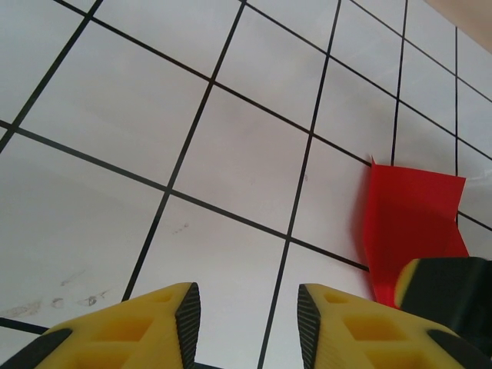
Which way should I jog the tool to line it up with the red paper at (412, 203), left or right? right
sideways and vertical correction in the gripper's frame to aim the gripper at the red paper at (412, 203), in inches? 6.1 inches to the right, then 2.7 inches down
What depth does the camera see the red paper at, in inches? 11.2 inches
